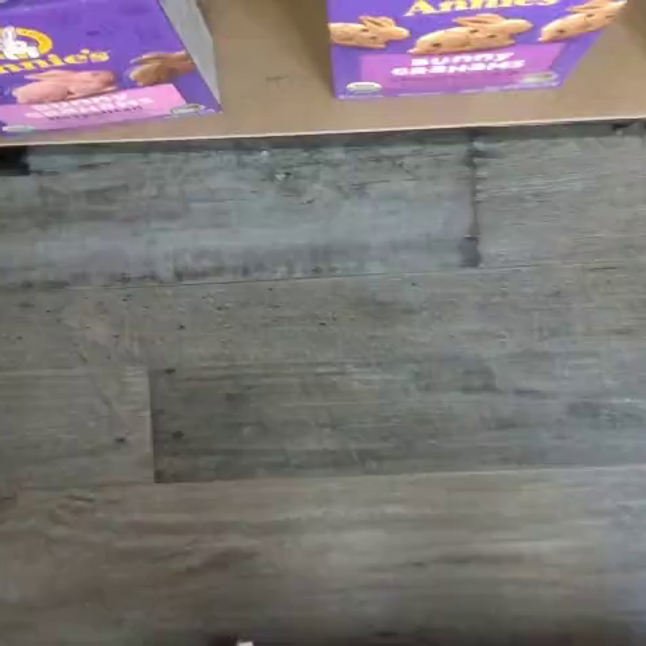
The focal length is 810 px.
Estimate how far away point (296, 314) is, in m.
0.58
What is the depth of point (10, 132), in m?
0.50
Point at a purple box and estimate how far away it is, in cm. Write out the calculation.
Position in the image: (396, 47)
Endpoints: (333, 49), (587, 49)
Span in pixels = 587 - 333 = 254 px
Actual span ~ 13.6 cm
Depth = focal length * actual span / span in pixels = 810 * 13.6 / 254 = 43.4 cm
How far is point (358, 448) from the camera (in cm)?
57.5
